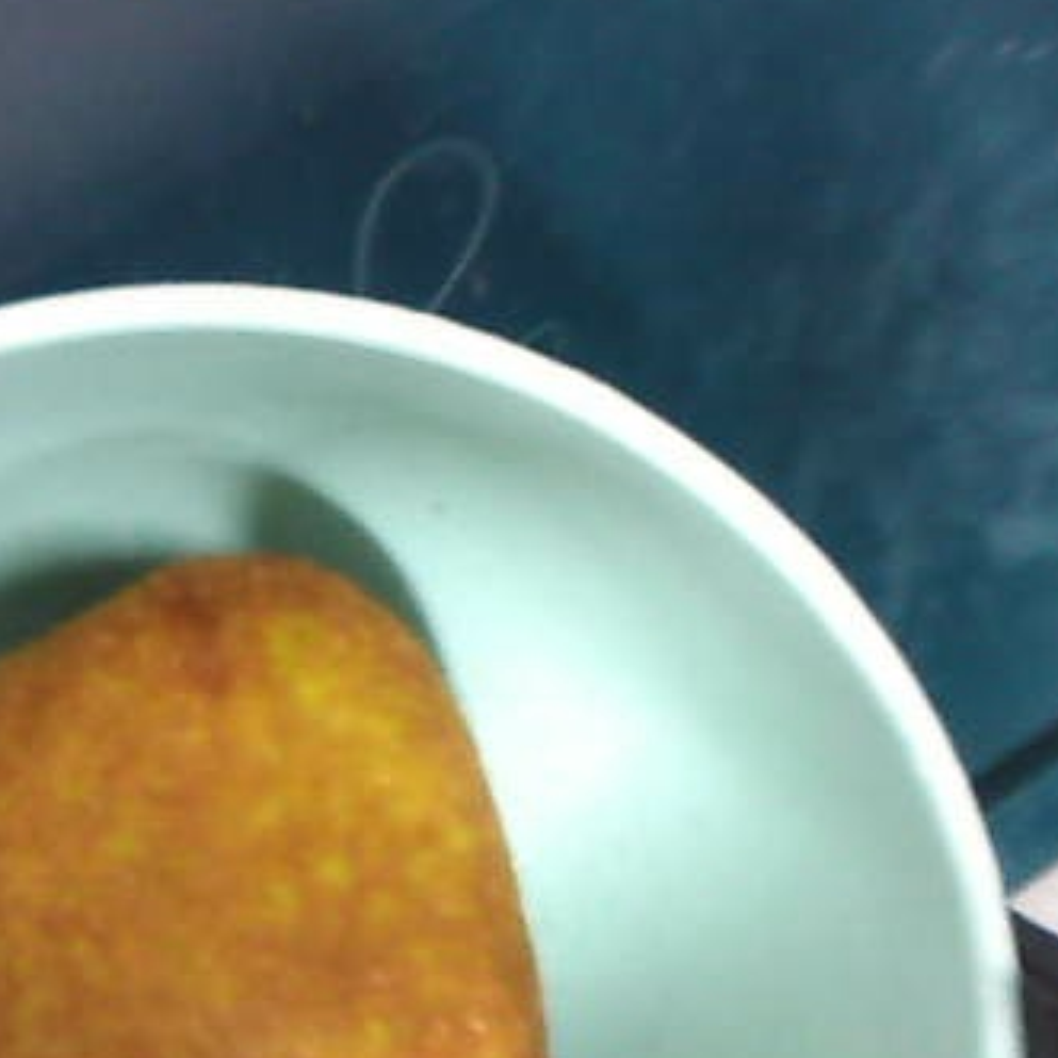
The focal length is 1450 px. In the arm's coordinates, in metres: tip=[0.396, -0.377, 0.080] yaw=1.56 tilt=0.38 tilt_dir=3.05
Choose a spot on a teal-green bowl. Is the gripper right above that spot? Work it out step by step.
Teal-green bowl: at (771, 755)
Where the gripper would land: (425, 942)
Offset right in the picture ≈ 0.032 m
Offset up in the picture ≈ 0.015 m
Picture right, in the arm's axes = (cos(yaw), sin(yaw)) = (cos(1.56), sin(1.56)) = (0.011, 1.000)
Picture up, in the arm's axes = (-sin(yaw), cos(yaw)) = (-1.000, 0.011)
Move = offset right × picture right + offset up × picture up = 0.032 × (0.011, 1.000) + 0.015 × (-1.000, 0.011) = (-0.015, 0.032) m
Target = tip + move = (0.396, -0.377) + (-0.015, 0.032) = (0.381, -0.345) m
Length of the move = √((-0.015)² + 0.032²) = 0.035 m
Lined up (within 0.02 m)? 0.035 ≥ 0.02, so no
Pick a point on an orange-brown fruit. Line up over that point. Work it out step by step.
Orange-brown fruit: at (218, 947)
Where the gripper would land: (425, 942)
Offset right in the picture ≈ -0.017 m
Offset up in the picture ≈ 0.001 m
Picture right, in the arm's axes = (cos(yaw), sin(yaw)) = (cos(1.56), sin(1.56)) = (0.011, 1.000)
Picture up, in the arm's axes = (-sin(yaw), cos(yaw)) = (-1.000, 0.011)
Move = offset right × picture right + offset up × picture up = -0.017 × (0.011, 1.000) + 0.001 × (-1.000, 0.011) = (-0.001, -0.017) m
Target = tip + move = (0.396, -0.377) + (-0.001, -0.017) = (0.395, -0.394) m
Length of the move = √((-0.001)² + (-0.017)²) = 0.017 m
Lined up before moving (within 0.02 m)? 0.017 < 0.02, so yes
